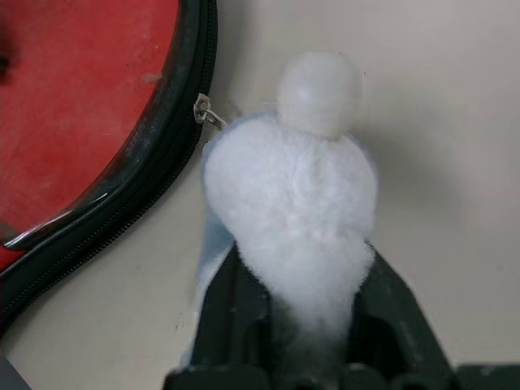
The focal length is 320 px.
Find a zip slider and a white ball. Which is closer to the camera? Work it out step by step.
Zip slider: pixel (203, 113), depth ~ 14.0 cm
White ball: pixel (320, 89), depth ~ 6.5 cm
Depths: 6.5 < 14.0
Closer to the camera: white ball
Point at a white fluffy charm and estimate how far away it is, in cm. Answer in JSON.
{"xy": [289, 179], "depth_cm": 6.6}
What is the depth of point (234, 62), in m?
0.152
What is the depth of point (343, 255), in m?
0.064
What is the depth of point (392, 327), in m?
0.058
